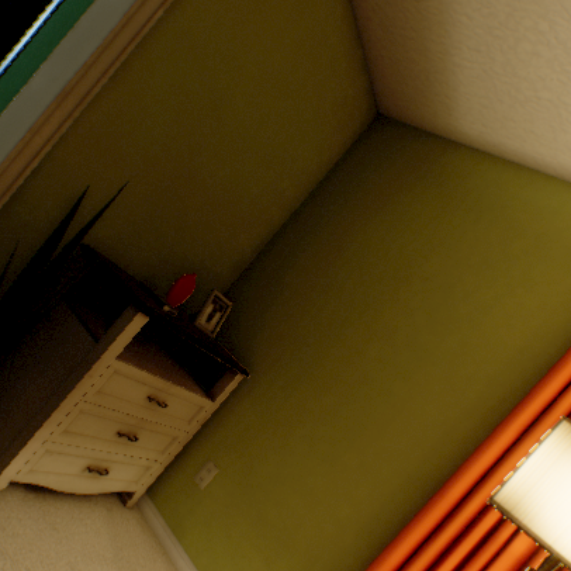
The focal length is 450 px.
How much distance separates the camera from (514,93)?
2.00 m

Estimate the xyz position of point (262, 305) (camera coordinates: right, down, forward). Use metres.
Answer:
(-0.14, 0.12, 2.47)

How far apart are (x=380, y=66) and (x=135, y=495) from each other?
2.47 meters

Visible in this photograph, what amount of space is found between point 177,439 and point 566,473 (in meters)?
1.60

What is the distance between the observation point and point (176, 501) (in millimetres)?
2139

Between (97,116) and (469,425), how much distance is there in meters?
1.86

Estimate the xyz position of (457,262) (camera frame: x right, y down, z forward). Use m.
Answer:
(0.77, -0.09, 2.21)

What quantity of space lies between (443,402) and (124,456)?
1.40 m

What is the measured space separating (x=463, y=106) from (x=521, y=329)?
1044mm

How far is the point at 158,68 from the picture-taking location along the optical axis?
168 centimetres

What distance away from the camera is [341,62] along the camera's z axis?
7.68ft

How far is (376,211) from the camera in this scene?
248cm

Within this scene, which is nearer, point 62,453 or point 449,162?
point 62,453

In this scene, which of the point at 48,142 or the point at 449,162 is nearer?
the point at 48,142

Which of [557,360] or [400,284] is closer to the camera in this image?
[557,360]

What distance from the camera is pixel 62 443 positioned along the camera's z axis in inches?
62.1

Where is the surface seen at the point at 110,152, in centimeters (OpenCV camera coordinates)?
(-67, -50, 169)

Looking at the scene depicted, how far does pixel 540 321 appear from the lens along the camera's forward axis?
1.98m

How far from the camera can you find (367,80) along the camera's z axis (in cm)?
255

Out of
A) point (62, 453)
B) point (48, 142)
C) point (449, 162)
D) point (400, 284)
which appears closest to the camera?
point (48, 142)

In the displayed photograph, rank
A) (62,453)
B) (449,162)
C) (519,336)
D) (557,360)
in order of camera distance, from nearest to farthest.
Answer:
1. (62,453)
2. (557,360)
3. (519,336)
4. (449,162)

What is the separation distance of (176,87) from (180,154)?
0.26m

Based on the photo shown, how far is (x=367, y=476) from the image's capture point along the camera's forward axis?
6.28 feet
